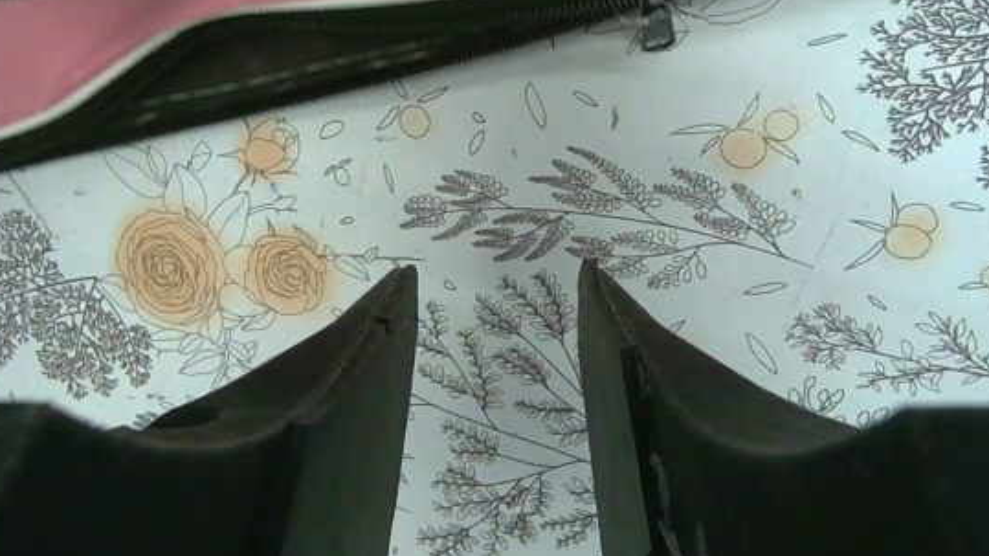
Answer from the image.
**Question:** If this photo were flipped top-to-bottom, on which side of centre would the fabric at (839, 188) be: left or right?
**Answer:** right

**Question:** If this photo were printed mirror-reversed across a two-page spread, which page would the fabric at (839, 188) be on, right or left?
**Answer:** left

